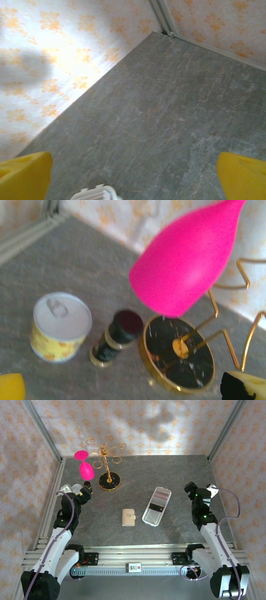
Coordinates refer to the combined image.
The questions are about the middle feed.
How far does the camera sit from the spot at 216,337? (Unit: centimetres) 47.9 centimetres
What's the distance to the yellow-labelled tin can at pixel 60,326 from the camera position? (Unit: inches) 9.6 inches
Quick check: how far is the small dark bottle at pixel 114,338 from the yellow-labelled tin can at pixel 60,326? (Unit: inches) 2.7 inches
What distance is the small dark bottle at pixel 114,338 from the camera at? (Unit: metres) 0.243 metres
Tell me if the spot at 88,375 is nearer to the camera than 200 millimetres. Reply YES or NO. NO
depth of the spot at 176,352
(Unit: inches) 14.2 inches
